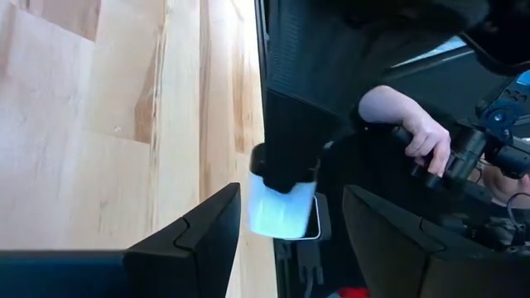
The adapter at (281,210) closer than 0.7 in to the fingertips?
yep
